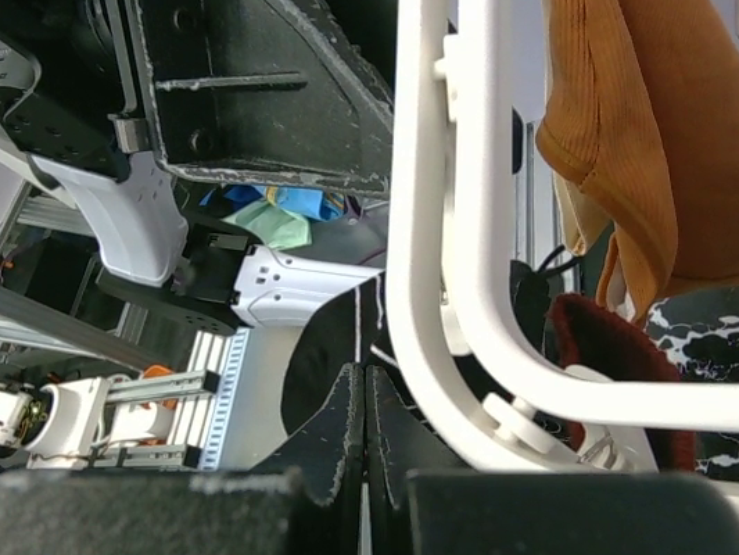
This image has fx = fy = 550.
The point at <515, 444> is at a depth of 8 cm.
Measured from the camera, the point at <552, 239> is 57 cm away.
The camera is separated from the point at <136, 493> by 3 cm.
